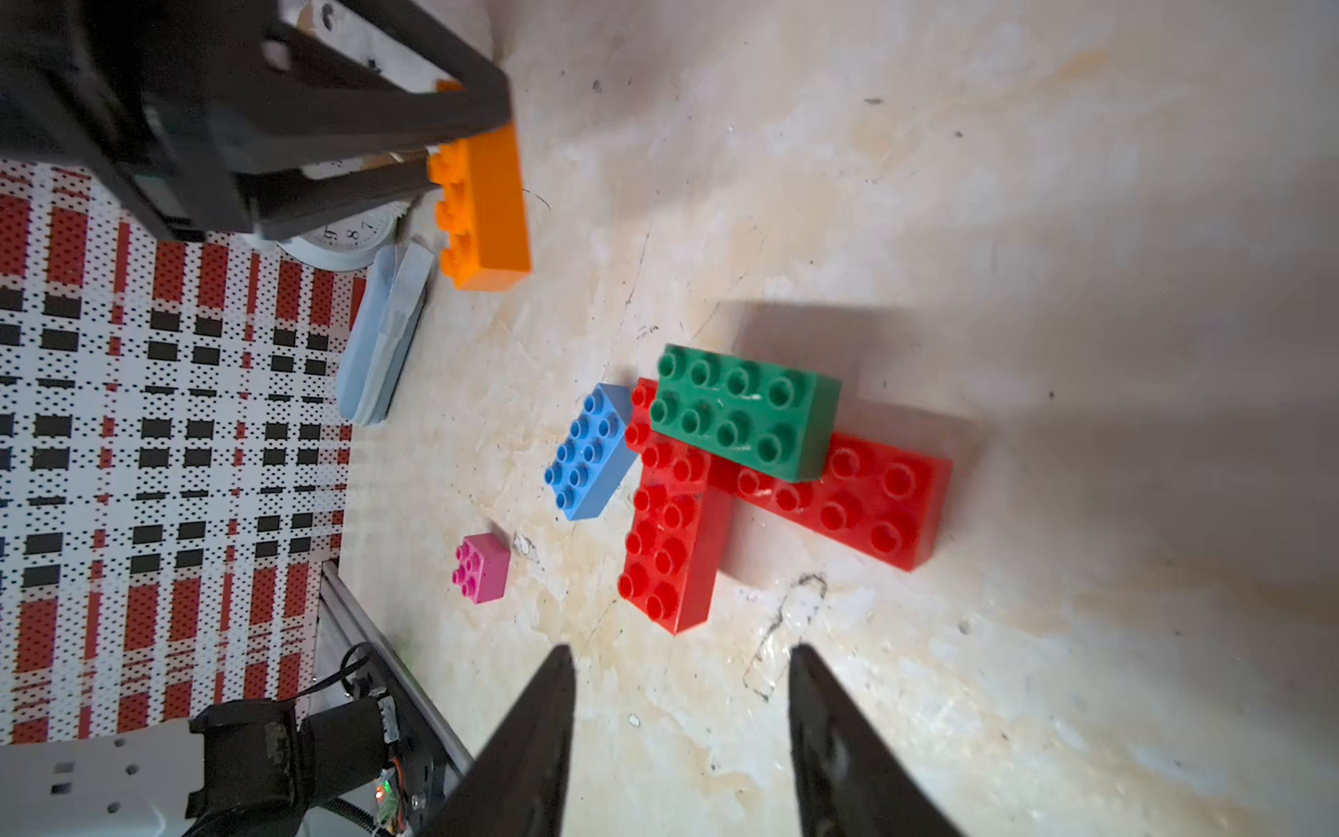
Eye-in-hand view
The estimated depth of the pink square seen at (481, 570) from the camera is 12.0 inches.
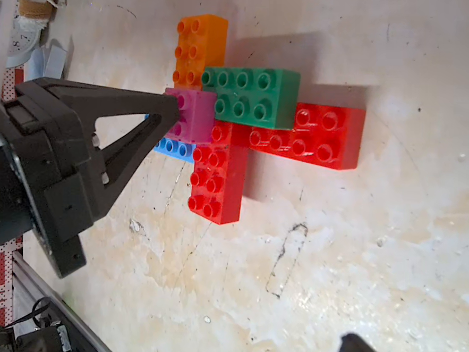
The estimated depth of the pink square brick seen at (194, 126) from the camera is 8.9 inches.
